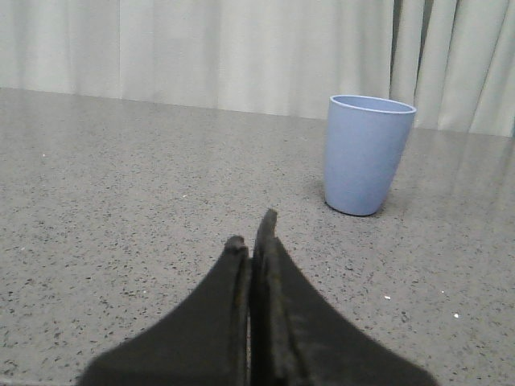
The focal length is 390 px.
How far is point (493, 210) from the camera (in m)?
0.435
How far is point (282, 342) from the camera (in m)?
0.070
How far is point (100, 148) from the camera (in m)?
0.493
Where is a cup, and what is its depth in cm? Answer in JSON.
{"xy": [368, 128], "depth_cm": 34.1}
